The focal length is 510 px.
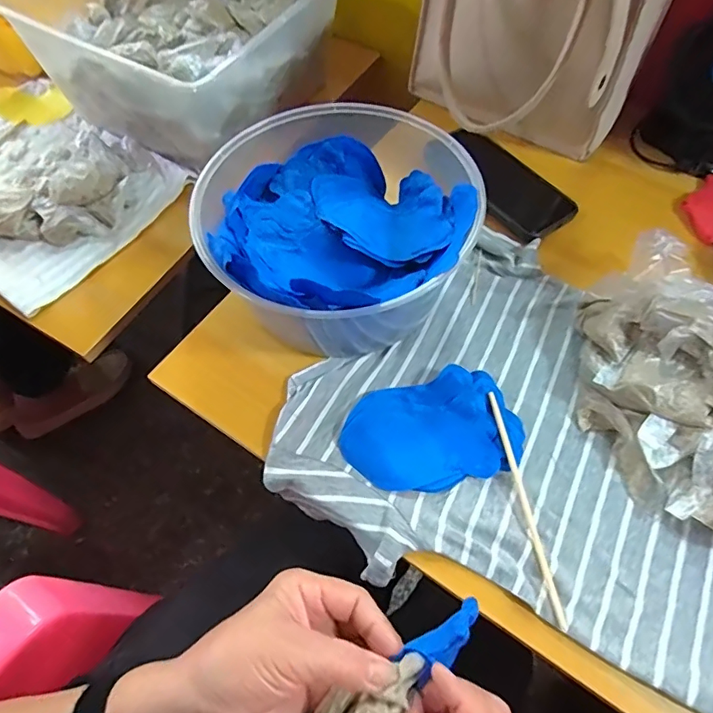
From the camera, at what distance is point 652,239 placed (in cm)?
41.3

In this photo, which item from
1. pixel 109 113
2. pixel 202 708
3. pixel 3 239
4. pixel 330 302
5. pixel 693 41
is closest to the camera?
pixel 202 708

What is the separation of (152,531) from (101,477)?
147 mm

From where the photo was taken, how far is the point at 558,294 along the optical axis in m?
0.469

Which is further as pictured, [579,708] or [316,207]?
[579,708]

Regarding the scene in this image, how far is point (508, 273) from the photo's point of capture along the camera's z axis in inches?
18.79

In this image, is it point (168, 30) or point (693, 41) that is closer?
point (693, 41)

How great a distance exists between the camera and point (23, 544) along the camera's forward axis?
886 millimetres

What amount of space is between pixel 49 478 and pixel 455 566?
0.862 m

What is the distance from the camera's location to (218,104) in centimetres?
52.7

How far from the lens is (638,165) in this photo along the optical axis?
56.1 cm

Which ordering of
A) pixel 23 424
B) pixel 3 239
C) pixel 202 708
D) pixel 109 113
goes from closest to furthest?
1. pixel 202 708
2. pixel 3 239
3. pixel 109 113
4. pixel 23 424

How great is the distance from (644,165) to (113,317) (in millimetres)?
596

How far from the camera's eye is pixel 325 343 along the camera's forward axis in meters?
0.429

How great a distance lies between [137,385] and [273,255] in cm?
71.3

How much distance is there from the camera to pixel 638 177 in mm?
552

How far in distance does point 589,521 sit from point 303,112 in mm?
414

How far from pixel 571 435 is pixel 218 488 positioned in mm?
714

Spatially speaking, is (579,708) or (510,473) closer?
(510,473)

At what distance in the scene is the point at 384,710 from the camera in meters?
0.268

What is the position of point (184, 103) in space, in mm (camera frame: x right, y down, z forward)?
(-176, -259, 520)

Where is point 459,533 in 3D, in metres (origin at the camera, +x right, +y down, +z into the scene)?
(0.073, 0.126, 0.362)

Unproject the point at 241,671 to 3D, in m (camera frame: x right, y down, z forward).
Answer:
(-0.059, 0.161, 0.259)
